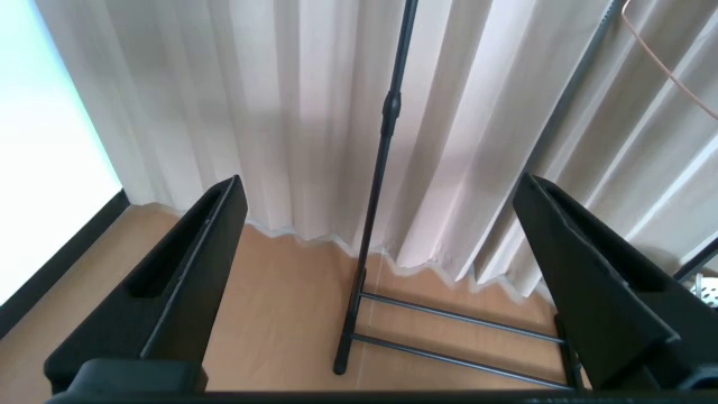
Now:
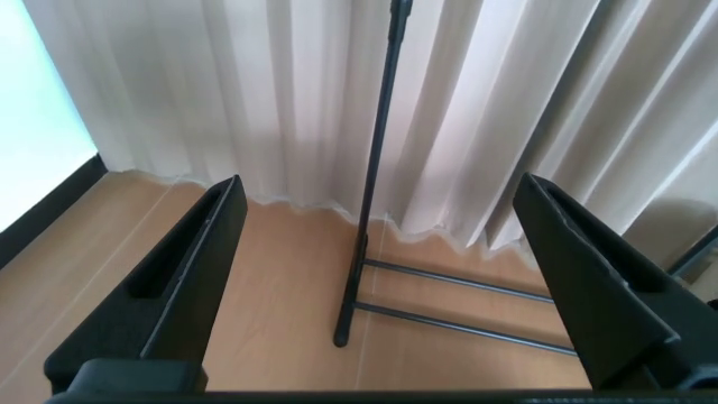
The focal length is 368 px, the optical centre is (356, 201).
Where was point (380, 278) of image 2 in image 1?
[376, 311]
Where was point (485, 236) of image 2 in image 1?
[473, 270]
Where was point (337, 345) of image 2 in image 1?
[336, 372]
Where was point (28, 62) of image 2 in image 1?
[67, 116]
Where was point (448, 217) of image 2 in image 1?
[440, 251]
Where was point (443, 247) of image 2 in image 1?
[435, 280]
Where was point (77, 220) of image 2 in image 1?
[104, 252]
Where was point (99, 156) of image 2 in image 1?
[123, 191]
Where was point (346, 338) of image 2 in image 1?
[344, 366]
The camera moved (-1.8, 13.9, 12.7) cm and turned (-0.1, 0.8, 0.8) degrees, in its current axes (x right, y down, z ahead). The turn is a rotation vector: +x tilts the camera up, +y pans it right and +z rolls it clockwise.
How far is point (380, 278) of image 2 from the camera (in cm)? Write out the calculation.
Same point in image 1: (376, 311)
Lens distortion: small
Without the rotation = (376, 311) rotated by (0.1, -0.8, -0.8) degrees = (372, 310)
Disparity in y = 310 - 278 = 32 px
Pixels from centre = 310 - 201 = 109 px
Depth = (focal length * move down - pixels from centre * move ahead) / disparity = (368 * 13.9 - 109 * 12.7) / 32 = (5115.2 - 1384.3) / 32 = 3730.9 / 32 = 116.6 cm
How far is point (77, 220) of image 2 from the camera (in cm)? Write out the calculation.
Same point in image 1: (104, 252)
Lens distortion: small
Without the rotation = (104, 252) rotated by (0.1, -0.8, -0.8) degrees = (97, 255)
Disparity in y = 255 - 220 = 35 px
Pixels from centre = 255 - 201 = 54 px
Depth = (focal length * move down - pixels from centre * move ahead) / disparity = (368 * 13.9 - 54 * 12.7) / 35 = (5115.2 - 685.8) / 35 = 4429.4 / 35 = 126.6 cm
